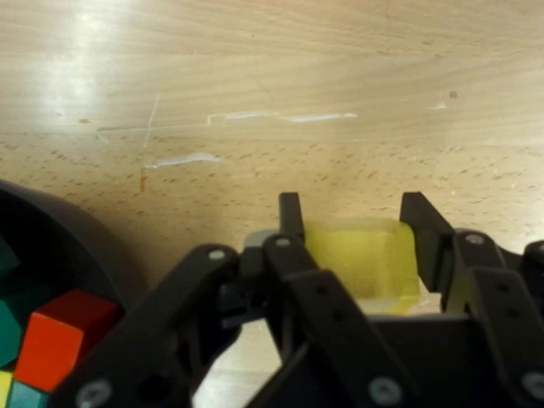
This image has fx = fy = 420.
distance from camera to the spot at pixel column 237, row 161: 8.7 inches
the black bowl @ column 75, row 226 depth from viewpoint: 6.8 inches
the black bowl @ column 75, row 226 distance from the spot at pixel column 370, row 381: 5.7 inches
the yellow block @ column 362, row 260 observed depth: 5.8 inches
